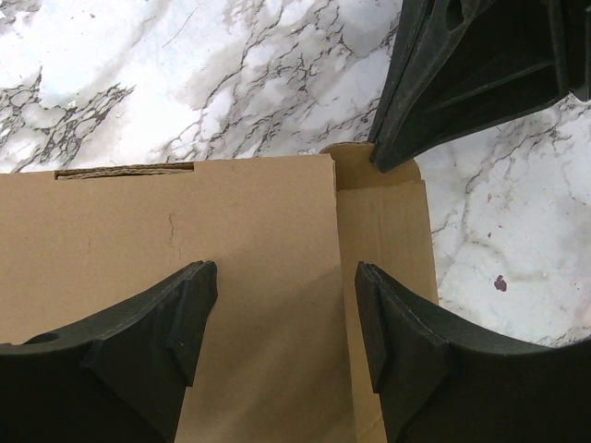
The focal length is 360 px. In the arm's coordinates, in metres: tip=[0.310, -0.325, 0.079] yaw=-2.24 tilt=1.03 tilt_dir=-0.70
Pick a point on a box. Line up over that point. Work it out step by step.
Box: pixel (90, 237)
Where the gripper would land: (282, 272)
Error right in the picture ≈ -0.080 m
Error up in the picture ≈ 0.014 m
Picture right, in the arm's axes = (cos(yaw), sin(yaw)) = (cos(-2.24), sin(-2.24)) = (-0.620, -0.784)
Picture up, in the arm's axes = (-sin(yaw), cos(yaw)) = (0.784, -0.620)
Move = error right × picture right + error up × picture up = -0.080 × (-0.620, -0.784) + 0.014 × (0.784, -0.620) = (0.061, 0.054) m
Goal = tip + move = (0.310, -0.325) + (0.061, 0.054) = (0.371, -0.271) m
Length of the move = √(0.061² + 0.054²) = 0.081 m
Lined up before moving (within 0.02 m)? 0.081 ≥ 0.02, so no
